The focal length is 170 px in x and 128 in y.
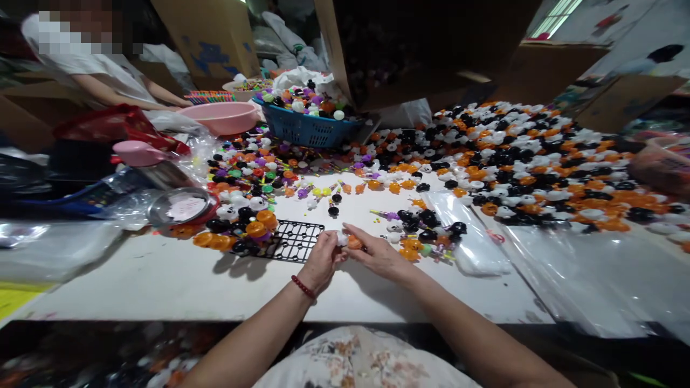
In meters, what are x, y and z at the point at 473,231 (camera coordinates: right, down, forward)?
(0.368, 0.134, 0.470)

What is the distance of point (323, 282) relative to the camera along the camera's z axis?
329 mm

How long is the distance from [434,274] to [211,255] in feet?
1.695

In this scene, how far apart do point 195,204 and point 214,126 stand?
0.536m

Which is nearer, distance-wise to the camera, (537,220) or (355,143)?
(537,220)

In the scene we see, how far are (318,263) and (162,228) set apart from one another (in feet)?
1.400

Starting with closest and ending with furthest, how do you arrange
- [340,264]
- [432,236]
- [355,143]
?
1. [340,264]
2. [432,236]
3. [355,143]

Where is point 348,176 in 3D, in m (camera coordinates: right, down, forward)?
(0.034, -0.092, 0.638)

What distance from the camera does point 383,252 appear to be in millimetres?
284

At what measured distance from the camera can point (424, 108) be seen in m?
0.770

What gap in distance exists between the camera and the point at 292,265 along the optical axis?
386 mm

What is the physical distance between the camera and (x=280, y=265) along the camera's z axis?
0.386 meters

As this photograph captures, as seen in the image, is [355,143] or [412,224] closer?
[412,224]

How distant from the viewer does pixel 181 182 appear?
49.0 centimetres

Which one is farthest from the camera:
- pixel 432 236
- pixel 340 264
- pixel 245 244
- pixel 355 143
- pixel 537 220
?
pixel 355 143

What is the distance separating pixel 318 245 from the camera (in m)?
0.353

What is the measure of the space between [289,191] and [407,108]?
2.304 ft

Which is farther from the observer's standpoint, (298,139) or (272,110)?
(298,139)

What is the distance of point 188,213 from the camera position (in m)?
0.454

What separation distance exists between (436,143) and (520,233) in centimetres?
51.0

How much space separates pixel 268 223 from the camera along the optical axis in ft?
1.148

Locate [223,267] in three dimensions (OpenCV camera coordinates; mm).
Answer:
(-256, 214, 377)

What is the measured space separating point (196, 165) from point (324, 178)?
0.438m
